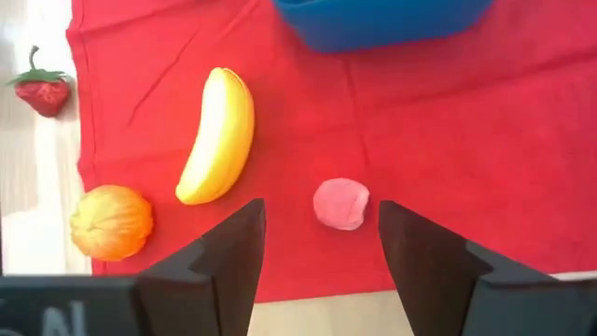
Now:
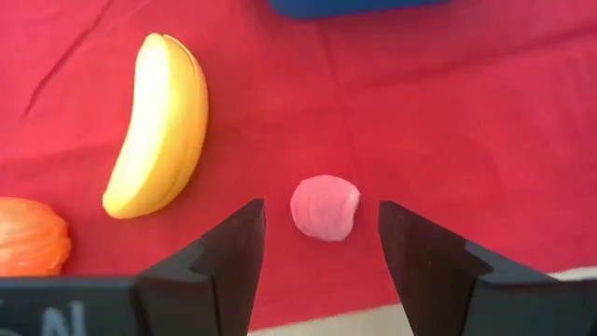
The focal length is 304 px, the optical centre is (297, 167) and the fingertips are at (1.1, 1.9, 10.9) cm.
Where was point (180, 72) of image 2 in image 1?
[234, 98]
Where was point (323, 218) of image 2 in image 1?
[338, 212]
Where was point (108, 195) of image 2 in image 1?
[180, 187]
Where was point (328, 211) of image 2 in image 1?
[342, 206]
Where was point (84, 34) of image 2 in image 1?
[169, 66]
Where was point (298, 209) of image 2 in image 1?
[319, 204]
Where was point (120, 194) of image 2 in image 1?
[188, 187]
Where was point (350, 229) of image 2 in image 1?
[361, 221]
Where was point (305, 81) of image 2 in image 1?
[330, 102]
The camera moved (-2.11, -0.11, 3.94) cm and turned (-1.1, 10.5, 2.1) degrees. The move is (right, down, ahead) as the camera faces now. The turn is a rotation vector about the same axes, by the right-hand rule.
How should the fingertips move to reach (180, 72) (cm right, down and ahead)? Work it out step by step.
In image 1: (234, 98)
Lens distortion: small
Without the rotation = (234, 98) rotated by (1.1, -10.5, -2.1) degrees = (170, 91)
Disparity in y = 91 - 72 = 19 px
Pixels from centre = 91 - 167 = -76 px
Depth = (focal length × move down - pixels from centre × move ahead) / disparity = (304 × (-0.11) - (-76) × 3.94) / 19 = (-33.44 - (-299.44)) / 19 = 266 / 19 = 14.0 cm
Right of the camera = (x - centre x) × depth / focal length = (180 - 297) × 14.0 / 304 = -5.4 cm
Down from the camera = (y - centre y) × depth / focal length = (72 - 167) × 14.0 / 304 = -4.4 cm
Offset = (right, down, depth) - fingertips = (-5.4, -4.4, 14.0) - (1.1, 1.9, 10.9) = (-6.5, -6.3, 3.1) cm
Would closing now pinch that exact spot? no
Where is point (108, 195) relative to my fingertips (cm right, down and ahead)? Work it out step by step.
In image 1: (180, 187)
Lens distortion: small
Without the rotation = (180, 187) rotated by (1.1, -10.5, -2.1) degrees = (111, 189)
Disparity in y = 189 - 195 = -6 px, too small to triangulate
Depth ≈ 13.8 cm
Right of the camera = (x - centre x) × depth / focal length = (108 - 297) × 13.8 / 304 = -8.6 cm
Down from the camera = (y - centre y) × depth / focal length = (195 - 167) × 13.8 / 304 = 1.3 cm
Offset = (right, down, depth) - fingertips = (-8.6, 1.3, 13.8) - (1.1, 1.9, 10.9) = (-9.7, -0.6, 2.9) cm
Would closing now pinch that exact spot? no
